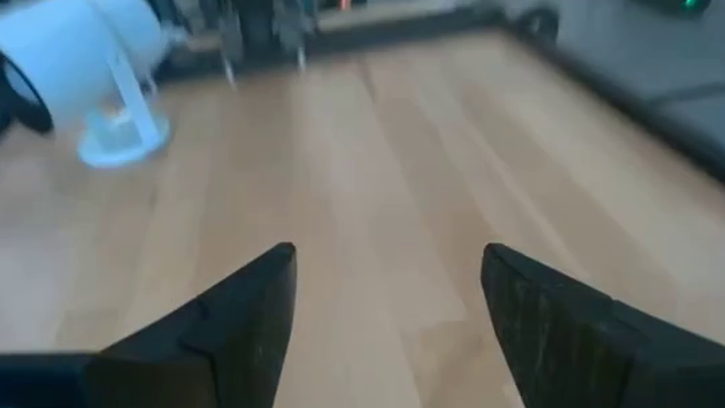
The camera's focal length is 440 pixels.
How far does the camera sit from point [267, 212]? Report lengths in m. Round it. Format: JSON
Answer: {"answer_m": 0.39}
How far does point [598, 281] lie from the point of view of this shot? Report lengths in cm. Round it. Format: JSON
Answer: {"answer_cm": 30}
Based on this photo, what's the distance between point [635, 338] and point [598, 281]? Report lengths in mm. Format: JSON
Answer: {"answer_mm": 271}
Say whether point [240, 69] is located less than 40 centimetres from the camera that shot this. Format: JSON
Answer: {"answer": false}
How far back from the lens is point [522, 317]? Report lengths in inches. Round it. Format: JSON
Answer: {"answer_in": 3}
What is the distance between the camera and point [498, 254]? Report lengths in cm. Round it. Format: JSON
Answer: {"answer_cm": 10}
